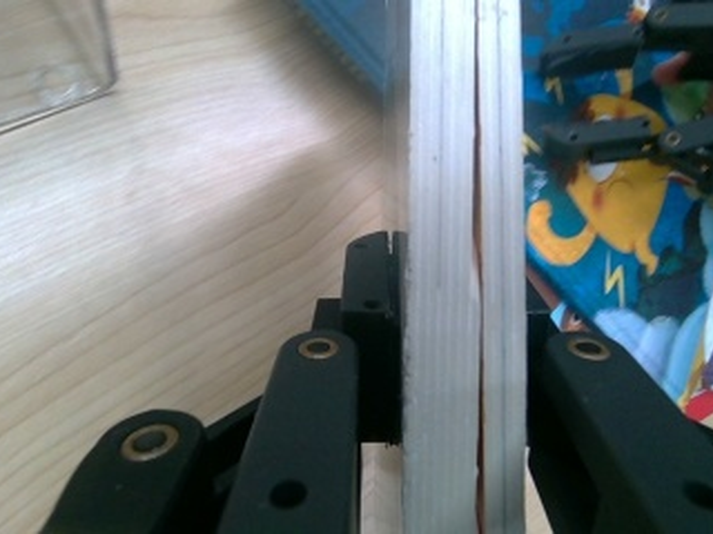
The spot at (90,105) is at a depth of 18.4cm.
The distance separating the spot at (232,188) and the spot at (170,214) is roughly 2.6cm.
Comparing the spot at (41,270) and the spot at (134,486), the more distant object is the spot at (41,270).
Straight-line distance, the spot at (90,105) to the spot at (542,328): 18.1cm.
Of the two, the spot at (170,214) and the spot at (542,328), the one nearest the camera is the spot at (542,328).
